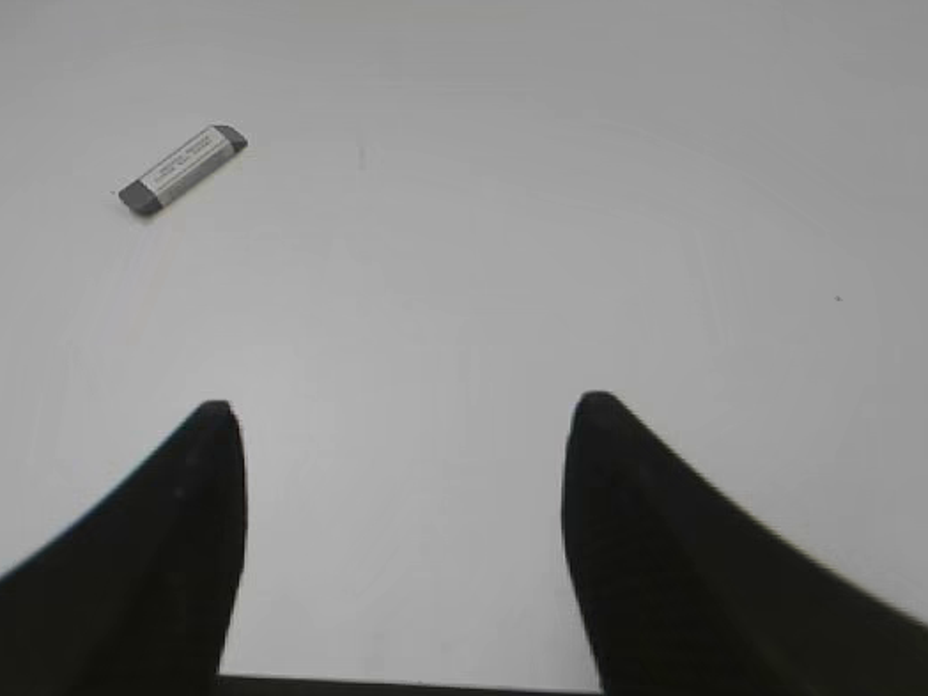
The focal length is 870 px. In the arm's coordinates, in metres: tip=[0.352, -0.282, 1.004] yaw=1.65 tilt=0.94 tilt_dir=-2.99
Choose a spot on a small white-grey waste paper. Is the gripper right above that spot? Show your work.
Small white-grey waste paper: pixel (218, 144)
Spot straight below the gripper: (460, 653)
Offset right in the image ≈ -0.107 m
Offset up in the image ≈ 0.225 m
Image right, in the arm's axes = (cos(yaw), sin(yaw)) = (cos(1.65), sin(1.65)) = (-0.079, 0.997)
Image up, in the arm's axes = (-sin(yaw), cos(yaw)) = (-0.997, -0.079)
Move = offset right * image right + offset up * image up = -0.107 * (-0.079, 0.997) + 0.225 * (-0.997, -0.079) = (-0.216, -0.124) m
New position = tip + move = (0.352, -0.282) + (-0.216, -0.124) = (0.136, -0.406) m
Length of the move = sqrt((-0.216)^2 + (-0.124)^2) = 0.249 m
Lined up (within 0.02 m)? 0.249 >= 0.02, so no
